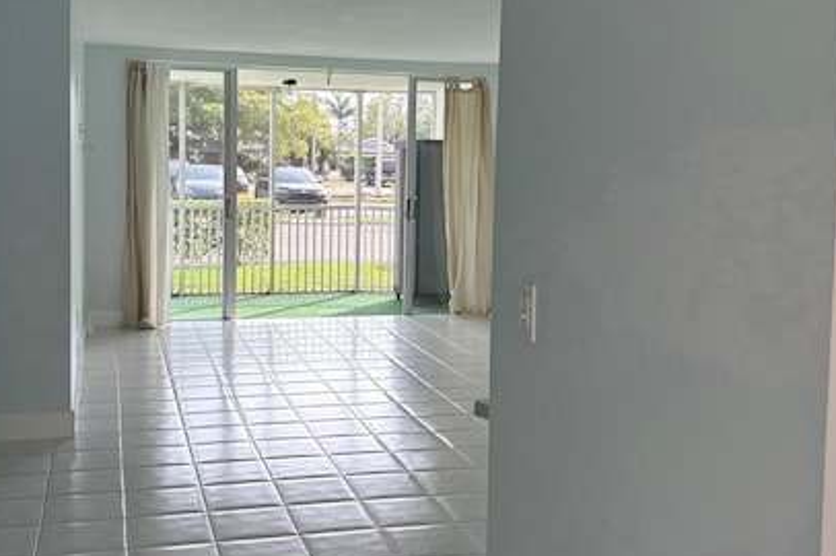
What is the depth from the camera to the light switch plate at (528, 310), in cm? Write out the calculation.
Opposite edges: (530, 283), (528, 341)
Real size across the view ≈ 11.6 cm
Size in pixels = √((530 - 528)² + (341 - 283)²) = 58 px
Focal length ≈ 910 px
Depth = focal length · real size / size in pixels = 910 · 11.6 / 58 = 182.0 cm
